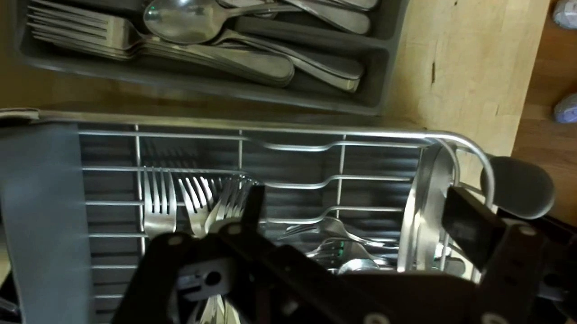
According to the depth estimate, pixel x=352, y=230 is 0.313 m from the camera.
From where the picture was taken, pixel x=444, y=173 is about 0.291 m away.
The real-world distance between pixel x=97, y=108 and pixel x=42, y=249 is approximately 0.099 m.
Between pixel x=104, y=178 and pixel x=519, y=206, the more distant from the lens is pixel x=104, y=178.
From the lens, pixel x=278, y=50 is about 0.305 m away.
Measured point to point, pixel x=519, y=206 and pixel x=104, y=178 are 0.331 m apart.
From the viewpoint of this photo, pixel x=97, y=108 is 0.233 m away.
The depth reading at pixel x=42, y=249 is 0.212 m.
